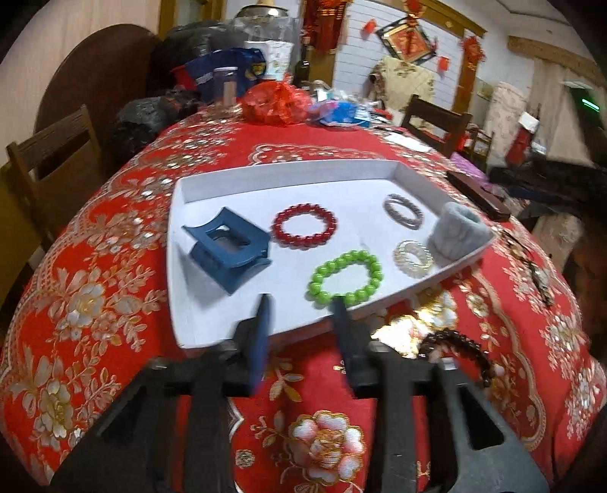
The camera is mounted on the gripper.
Quick one: depth of the spot at (x=271, y=411)?
a: 112 mm
b: 56 mm
a: 112 mm
What depth would a depth sensor at the camera report for the spot at (x=458, y=319)?
a: 168 mm
b: 99 mm
a: 168 mm
Nearer to camera: the spot at (x=244, y=98), or the spot at (x=188, y=185)?
a: the spot at (x=244, y=98)
b: the spot at (x=188, y=185)
b: the spot at (x=188, y=185)
Which is closer to the camera if you compare the spot at (x=293, y=269) and the spot at (x=335, y=146)?
a: the spot at (x=335, y=146)
b: the spot at (x=293, y=269)
b: the spot at (x=293, y=269)
